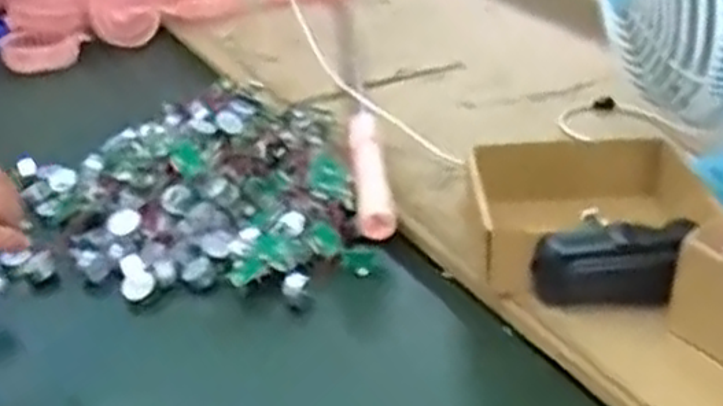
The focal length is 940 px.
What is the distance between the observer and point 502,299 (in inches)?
25.14

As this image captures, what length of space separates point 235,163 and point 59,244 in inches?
6.00

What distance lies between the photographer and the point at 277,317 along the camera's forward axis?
2.325 ft

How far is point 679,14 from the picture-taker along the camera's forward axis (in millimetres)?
572

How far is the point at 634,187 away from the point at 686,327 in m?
0.177

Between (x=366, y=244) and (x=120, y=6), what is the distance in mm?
581

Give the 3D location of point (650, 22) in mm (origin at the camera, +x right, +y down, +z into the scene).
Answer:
(189, -118, 607)

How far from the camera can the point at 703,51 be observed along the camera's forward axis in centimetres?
57.3

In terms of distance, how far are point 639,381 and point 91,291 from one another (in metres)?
0.406

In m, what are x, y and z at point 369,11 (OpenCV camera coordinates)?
(0.010, -0.228, 1.112)

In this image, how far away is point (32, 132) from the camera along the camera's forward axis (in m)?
1.209

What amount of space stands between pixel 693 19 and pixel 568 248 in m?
0.162

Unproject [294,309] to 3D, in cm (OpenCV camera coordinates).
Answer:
(-5.0, 7.9, 70.0)

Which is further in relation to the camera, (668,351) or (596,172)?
(596,172)

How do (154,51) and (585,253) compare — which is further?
(154,51)

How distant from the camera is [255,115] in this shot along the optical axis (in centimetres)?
80.7

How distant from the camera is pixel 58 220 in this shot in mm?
774

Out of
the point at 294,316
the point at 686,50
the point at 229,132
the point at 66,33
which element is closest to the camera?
the point at 686,50

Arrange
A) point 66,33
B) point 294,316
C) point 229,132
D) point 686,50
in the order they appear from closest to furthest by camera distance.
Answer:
point 686,50, point 294,316, point 229,132, point 66,33

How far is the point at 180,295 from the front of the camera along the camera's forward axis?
71.3cm

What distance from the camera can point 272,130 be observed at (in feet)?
2.627

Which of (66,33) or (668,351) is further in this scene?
(66,33)

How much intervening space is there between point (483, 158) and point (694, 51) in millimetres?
193
